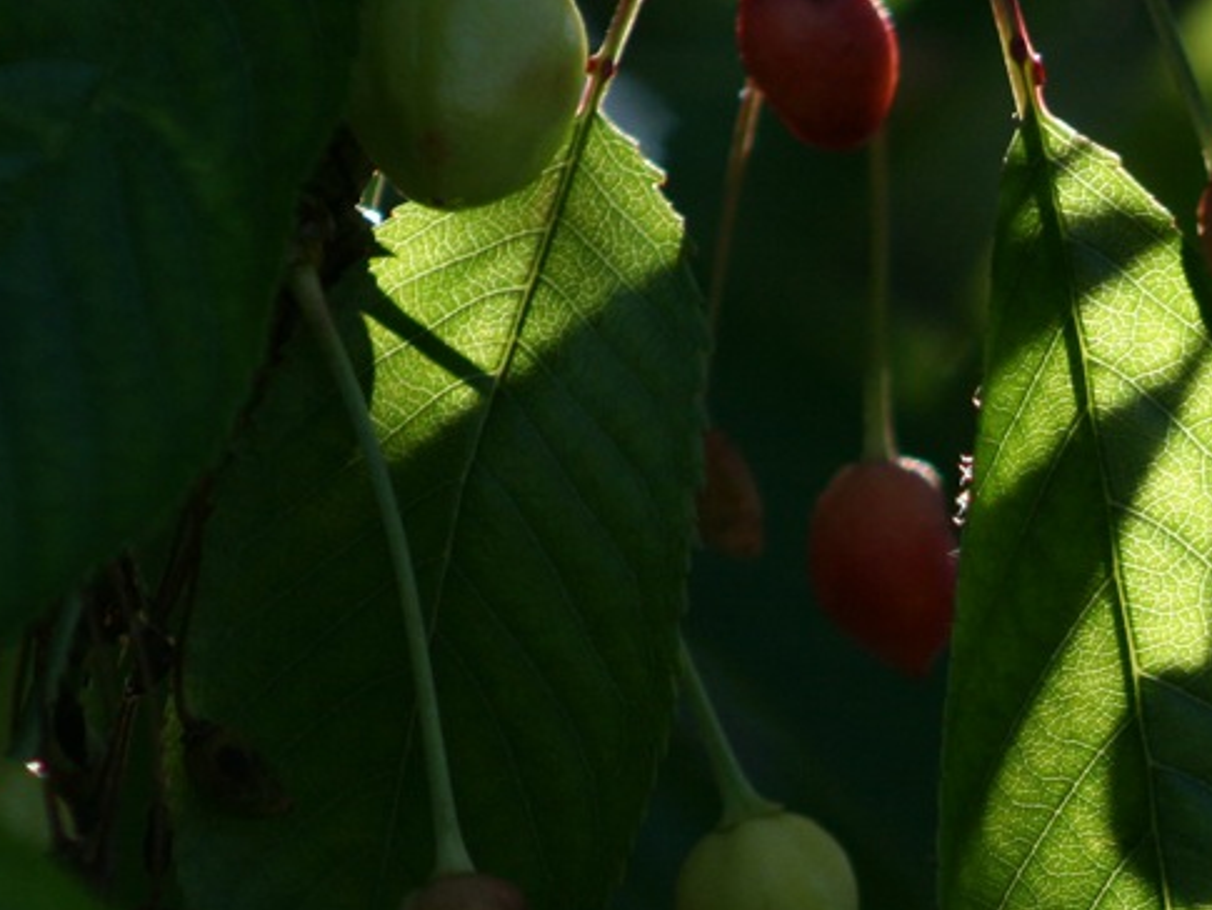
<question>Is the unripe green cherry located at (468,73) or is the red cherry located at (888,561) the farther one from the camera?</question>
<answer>the red cherry</answer>
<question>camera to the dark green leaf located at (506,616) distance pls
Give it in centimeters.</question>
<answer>28.3 cm</answer>
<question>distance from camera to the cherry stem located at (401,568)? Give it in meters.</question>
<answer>0.273 m</answer>
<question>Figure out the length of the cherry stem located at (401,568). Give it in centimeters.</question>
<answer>3.6 cm</answer>
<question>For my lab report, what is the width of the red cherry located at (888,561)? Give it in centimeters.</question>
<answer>1.0 cm</answer>
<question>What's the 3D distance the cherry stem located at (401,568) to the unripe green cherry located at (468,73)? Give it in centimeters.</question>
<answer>2.9 cm</answer>
